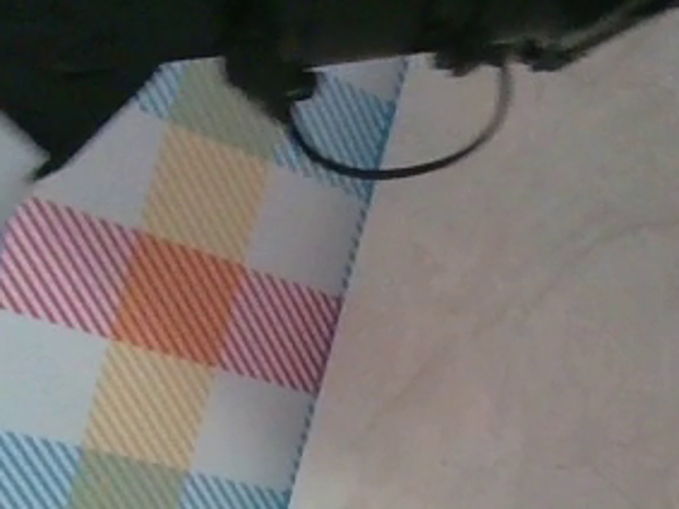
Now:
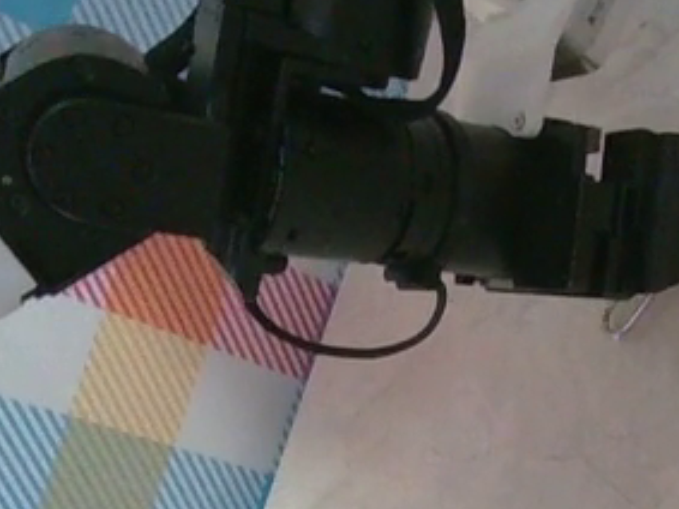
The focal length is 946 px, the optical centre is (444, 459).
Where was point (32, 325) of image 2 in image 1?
[38, 359]
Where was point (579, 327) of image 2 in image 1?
[580, 332]
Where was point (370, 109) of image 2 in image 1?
moved
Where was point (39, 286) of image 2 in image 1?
moved
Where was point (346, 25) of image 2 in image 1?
moved
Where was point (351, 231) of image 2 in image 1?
moved
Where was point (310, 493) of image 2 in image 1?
out of view
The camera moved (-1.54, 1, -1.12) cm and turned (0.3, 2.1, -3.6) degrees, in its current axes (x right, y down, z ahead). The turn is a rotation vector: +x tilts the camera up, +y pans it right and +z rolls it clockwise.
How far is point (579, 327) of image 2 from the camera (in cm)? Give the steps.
Match in image 1: (580, 332)
Lens distortion: small
Corrected for the turn = (580, 332) rotated by (-0.3, -2.1, 3.6) degrees = (552, 345)
Shift in x = 552 - 579 = -27 px
Pixels from centre = 552 - 444 = 108 px
Depth = (focal length * move right - pixels from centre * move ahead) / shift = (946 * (-1.54) - 108 * (-1.12)) / (-27) = (-1456.84 - (-120.96)) / (-27) = -1335.88 / (-27) = 49.5 cm
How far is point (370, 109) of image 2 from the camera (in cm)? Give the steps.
Match in image 1: it moved, so can't triangulate
Depth by eye ≈ 30.4 cm
